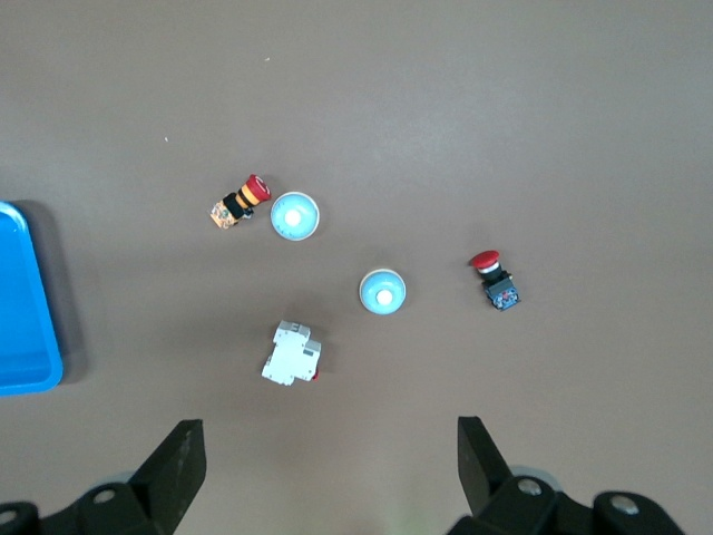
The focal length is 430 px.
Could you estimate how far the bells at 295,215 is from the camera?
54.0 centimetres
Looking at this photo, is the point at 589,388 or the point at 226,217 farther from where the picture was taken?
the point at 589,388
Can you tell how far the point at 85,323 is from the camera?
60.5 centimetres
